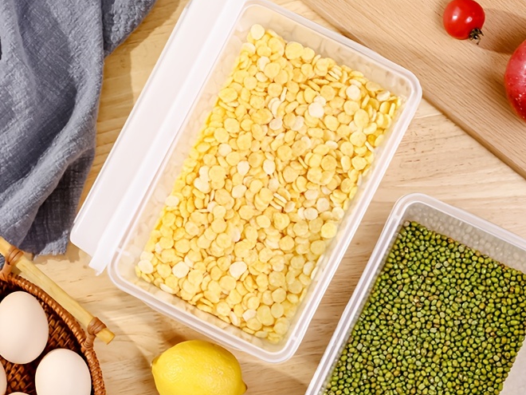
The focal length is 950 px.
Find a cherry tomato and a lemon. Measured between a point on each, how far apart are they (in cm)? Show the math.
Cherry tomato: pixel (464, 19), depth ≈ 72.5 cm
Lemon: pixel (198, 378), depth ≈ 71.1 cm
Difference in the image plane ≈ 33.9 cm
Depth difference = 72.5 - 71.1 = 1.4 cm
Total distance = √(difference in the image plane² + depth difference²) = √(33.9² + 1.4²) = 33.9 cm
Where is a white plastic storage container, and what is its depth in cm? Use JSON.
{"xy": [176, 132], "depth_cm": 71.8}
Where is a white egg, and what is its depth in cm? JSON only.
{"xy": [63, 384], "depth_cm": 70.1}
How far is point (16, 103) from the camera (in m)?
0.717
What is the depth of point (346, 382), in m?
0.755
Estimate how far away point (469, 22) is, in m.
0.726
